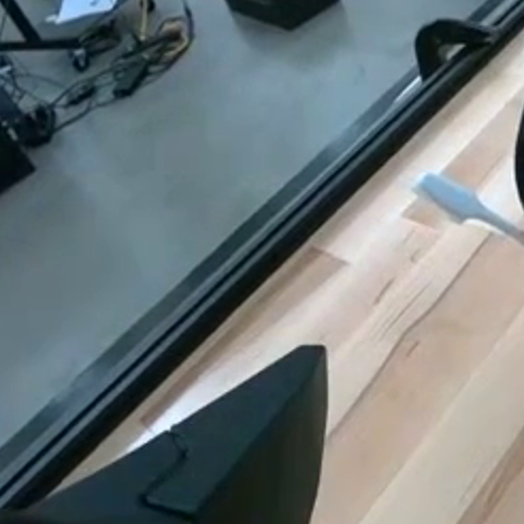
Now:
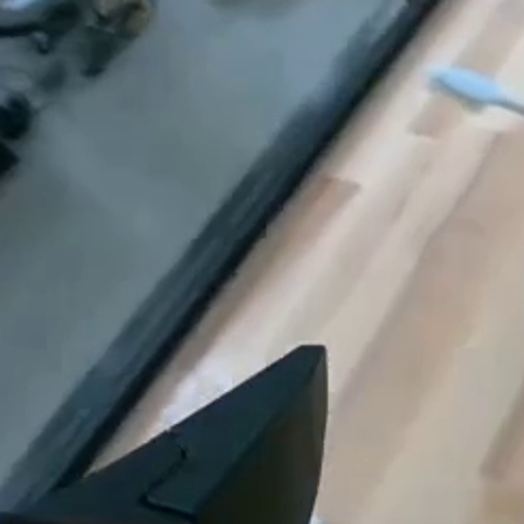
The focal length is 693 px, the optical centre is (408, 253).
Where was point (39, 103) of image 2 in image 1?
[65, 116]
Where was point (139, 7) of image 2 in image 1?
[177, 38]
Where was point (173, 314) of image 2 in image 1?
[142, 366]
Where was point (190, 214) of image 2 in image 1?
[192, 246]
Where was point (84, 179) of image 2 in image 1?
[94, 197]
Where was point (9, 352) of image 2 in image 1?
out of view
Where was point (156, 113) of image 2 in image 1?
[176, 143]
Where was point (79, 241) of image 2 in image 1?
[79, 257]
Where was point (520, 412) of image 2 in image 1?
out of view
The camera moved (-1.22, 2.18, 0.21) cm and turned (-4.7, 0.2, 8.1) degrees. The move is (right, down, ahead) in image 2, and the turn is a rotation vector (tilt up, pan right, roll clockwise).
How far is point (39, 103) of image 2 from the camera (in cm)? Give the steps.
Match in image 1: (65, 116)
Lens distortion: small
Without the rotation = (65, 116) rotated by (4.7, -0.2, -8.1) degrees = (36, 107)
Shift in y = 107 − 103 = 4 px, too small to triangulate
Depth ≈ 279.0 cm
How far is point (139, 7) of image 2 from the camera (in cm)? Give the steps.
Match in image 1: (177, 38)
Lens distortion: small
Without the rotation = (177, 38) rotated by (4.7, -0.2, -8.1) degrees = (135, 10)
Shift in x = 135 − 139 = -4 px, too small to triangulate
Depth ≈ 298.2 cm
